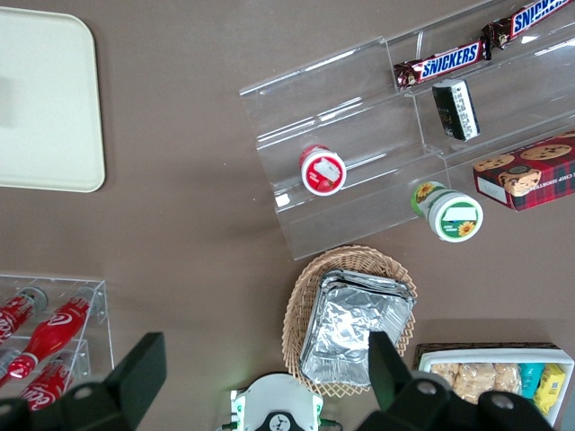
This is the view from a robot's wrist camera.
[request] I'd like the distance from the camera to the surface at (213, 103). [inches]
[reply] ~21.7 in
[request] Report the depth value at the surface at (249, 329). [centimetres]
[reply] ~67.9 cm
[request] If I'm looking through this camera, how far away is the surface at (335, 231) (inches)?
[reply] ~20.3 in
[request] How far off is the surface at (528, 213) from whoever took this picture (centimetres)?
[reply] ~62.4 cm
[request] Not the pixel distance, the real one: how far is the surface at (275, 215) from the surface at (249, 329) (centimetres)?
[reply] ~23.1 cm
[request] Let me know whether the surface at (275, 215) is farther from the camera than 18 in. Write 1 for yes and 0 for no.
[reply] 1
